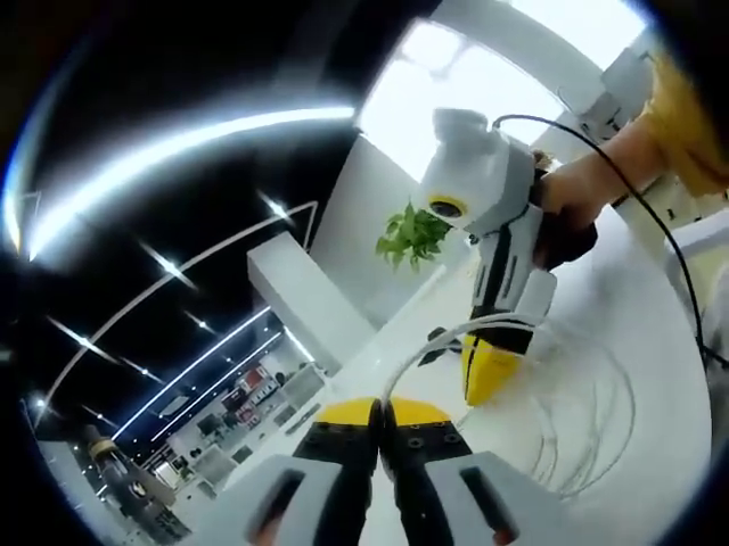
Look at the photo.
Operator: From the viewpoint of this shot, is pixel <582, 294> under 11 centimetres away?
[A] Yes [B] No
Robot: B
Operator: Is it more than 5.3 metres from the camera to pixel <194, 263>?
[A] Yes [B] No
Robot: B
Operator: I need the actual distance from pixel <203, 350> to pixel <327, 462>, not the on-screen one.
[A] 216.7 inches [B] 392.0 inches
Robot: A
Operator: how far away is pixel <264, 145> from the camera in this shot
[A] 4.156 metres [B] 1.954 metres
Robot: B
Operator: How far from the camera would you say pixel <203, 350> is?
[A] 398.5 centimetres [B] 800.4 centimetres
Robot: A
